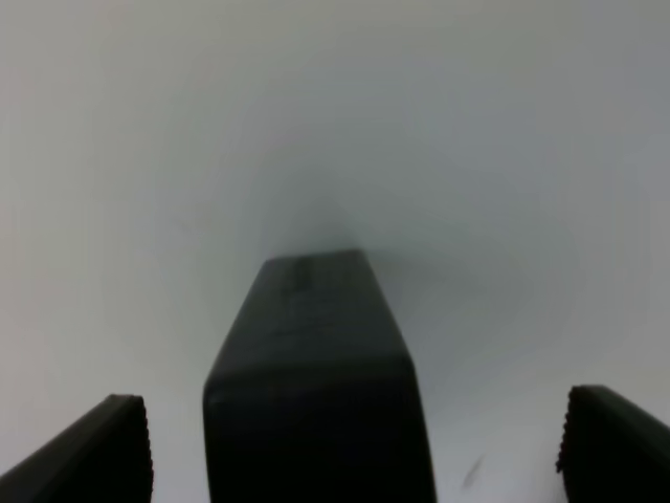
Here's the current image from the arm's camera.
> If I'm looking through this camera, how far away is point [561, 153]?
Point [561, 153] is at a depth of 20.8 cm.
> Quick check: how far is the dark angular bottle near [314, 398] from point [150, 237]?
Straight-line distance, the dark angular bottle near [314, 398] to point [150, 237]: 12.2 cm.
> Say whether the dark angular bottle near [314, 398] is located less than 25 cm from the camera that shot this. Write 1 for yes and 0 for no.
1
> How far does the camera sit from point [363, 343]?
Point [363, 343] sits 11.1 cm from the camera.
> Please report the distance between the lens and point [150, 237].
The estimated depth of point [150, 237] from the camera is 20.6 cm.
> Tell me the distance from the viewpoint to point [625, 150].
The distance between the lens and point [625, 150] is 20.9 cm.
